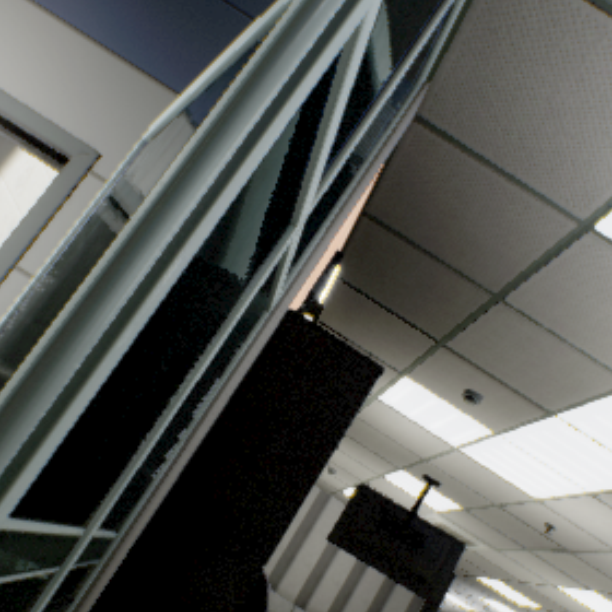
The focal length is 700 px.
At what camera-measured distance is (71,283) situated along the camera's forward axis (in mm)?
1206

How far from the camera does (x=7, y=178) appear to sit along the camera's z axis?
7023mm

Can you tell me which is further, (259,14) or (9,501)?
(259,14)

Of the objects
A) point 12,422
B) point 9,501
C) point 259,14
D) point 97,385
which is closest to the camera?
point 12,422

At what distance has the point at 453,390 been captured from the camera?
233 inches

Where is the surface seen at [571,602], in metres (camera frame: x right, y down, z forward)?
(3.98, 4.49, 10.01)

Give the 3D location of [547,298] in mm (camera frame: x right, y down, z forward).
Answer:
(1381, -6, 4100)

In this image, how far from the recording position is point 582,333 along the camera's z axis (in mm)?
4188

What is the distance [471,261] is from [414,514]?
4775 millimetres

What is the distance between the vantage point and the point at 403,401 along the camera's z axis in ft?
22.3

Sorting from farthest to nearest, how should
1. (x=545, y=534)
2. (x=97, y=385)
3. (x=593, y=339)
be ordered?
(x=545, y=534) > (x=593, y=339) > (x=97, y=385)

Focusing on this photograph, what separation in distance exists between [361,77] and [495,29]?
1326mm

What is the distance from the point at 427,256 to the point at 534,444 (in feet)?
7.96

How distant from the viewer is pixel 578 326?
164 inches

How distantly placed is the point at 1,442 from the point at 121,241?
29 centimetres

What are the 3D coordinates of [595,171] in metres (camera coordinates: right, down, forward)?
(1.24, -0.54, 3.16)

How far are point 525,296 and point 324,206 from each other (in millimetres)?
1953

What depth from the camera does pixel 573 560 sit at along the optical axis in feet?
26.8

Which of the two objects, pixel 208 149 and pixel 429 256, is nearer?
pixel 208 149

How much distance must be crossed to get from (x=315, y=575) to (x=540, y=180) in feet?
37.3

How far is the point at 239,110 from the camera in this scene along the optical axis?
99 cm

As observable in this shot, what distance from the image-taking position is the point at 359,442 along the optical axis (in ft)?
29.7
